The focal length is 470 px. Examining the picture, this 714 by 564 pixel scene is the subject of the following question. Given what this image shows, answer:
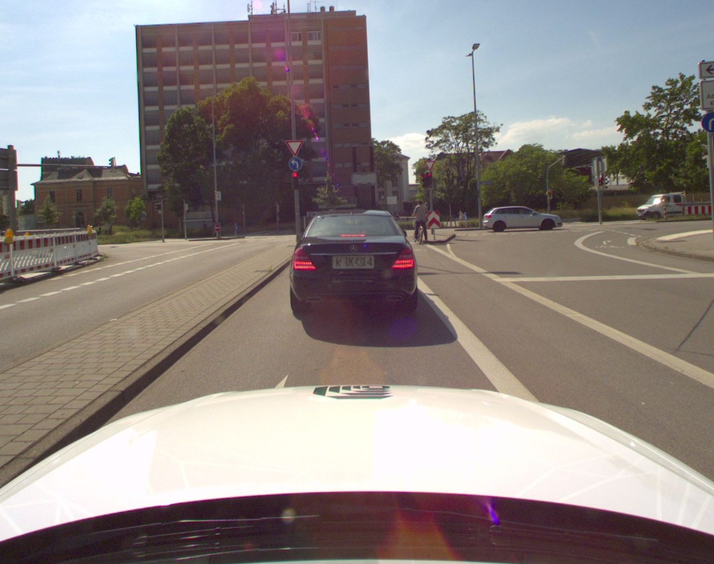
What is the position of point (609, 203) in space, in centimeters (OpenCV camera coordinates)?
(3347, -1047, 6239)

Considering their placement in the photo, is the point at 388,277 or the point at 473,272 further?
the point at 473,272

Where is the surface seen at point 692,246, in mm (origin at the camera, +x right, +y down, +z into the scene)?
(10153, -1110, 14504)

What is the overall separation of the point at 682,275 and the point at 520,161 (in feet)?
142

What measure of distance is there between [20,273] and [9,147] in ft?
59.7

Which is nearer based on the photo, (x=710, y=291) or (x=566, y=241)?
(x=710, y=291)

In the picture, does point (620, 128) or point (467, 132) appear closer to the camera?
point (620, 128)

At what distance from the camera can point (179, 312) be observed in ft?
21.9

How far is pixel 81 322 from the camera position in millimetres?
6923

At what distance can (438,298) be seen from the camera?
798cm

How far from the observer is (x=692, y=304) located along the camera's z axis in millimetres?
7288

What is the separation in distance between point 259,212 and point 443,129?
33901 millimetres

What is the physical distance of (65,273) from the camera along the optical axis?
14487 mm

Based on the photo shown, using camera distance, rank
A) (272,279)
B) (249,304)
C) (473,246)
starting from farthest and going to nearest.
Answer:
(473,246) → (272,279) → (249,304)

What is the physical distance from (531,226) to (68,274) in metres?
22.1

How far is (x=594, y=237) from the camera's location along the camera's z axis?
20.0 m

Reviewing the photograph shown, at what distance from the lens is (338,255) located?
20.2 feet

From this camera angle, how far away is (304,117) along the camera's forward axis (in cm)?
6364

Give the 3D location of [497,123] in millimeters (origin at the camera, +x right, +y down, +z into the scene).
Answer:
(22469, -25136, 72905)

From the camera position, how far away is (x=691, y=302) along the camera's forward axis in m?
7.41

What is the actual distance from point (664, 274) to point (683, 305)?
11.4 feet

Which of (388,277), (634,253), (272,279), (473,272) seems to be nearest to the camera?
(388,277)

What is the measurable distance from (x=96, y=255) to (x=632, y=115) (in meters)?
54.9
